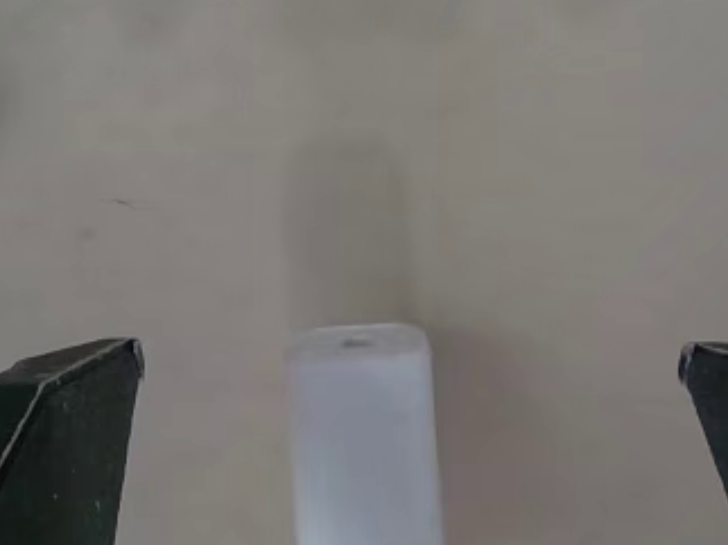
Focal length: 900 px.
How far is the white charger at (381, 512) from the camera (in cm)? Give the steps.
Physical span: about 2.2 cm
Edge pixels: (296, 517), (442, 509)
Span in pixels = sqrt((442 - 296)^2 + (517 - 509)^2) = 146 px
Depth = focal length * physical span / span in pixels = 900 * 2.2 / 146 = 13.6 cm
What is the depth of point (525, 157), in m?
0.162
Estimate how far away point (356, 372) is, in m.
0.137
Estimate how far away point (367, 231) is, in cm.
16.2
